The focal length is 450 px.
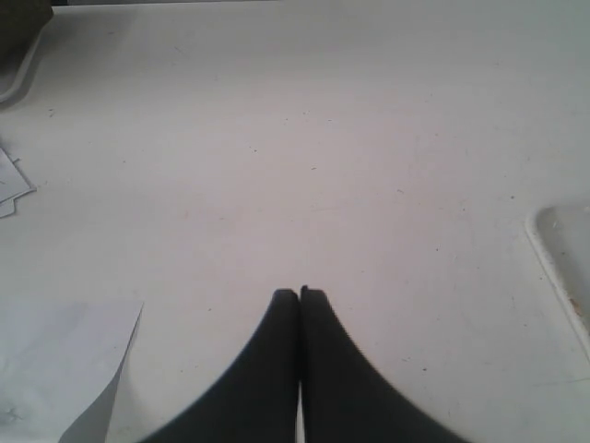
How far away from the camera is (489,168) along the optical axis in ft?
1.21

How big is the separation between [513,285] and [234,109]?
28.9 cm

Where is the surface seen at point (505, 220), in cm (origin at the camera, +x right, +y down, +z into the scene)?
(15.1, 1.4, 32.6)

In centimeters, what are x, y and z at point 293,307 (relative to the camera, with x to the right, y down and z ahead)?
(0.0, 2.4, 10.3)

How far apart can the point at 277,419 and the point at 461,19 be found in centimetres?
63.1

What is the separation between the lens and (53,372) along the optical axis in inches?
9.62

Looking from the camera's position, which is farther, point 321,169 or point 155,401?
point 321,169

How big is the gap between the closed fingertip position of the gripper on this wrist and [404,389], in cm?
14.2

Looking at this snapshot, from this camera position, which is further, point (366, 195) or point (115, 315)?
point (366, 195)

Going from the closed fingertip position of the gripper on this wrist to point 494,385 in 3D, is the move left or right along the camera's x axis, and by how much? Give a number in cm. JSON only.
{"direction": "right", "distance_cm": 10.1}

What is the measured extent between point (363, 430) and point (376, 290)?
0.738ft

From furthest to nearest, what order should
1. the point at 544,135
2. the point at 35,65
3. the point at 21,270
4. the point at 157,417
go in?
1. the point at 35,65
2. the point at 544,135
3. the point at 21,270
4. the point at 157,417

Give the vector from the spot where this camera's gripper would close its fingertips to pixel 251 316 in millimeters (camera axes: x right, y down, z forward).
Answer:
(-26, 36, 148)

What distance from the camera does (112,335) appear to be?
26.0 centimetres

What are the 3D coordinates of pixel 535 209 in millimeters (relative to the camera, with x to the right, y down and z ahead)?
(174, 6, 330)

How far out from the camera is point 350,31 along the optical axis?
57.0cm

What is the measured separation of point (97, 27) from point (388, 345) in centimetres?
55.1

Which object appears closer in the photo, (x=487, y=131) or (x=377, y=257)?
(x=377, y=257)

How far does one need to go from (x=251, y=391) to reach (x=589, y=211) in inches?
13.29

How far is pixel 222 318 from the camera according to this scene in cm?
26.6

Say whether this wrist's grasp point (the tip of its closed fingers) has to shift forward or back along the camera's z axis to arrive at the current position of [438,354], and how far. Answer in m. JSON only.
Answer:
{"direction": "forward", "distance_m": 0.128}

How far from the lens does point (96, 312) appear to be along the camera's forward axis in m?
0.27

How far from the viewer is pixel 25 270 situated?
29.7 cm

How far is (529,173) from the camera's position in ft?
1.20

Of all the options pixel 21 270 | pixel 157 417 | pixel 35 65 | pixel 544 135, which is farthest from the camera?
pixel 35 65

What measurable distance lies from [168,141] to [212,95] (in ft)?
0.28

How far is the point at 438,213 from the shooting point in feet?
1.09
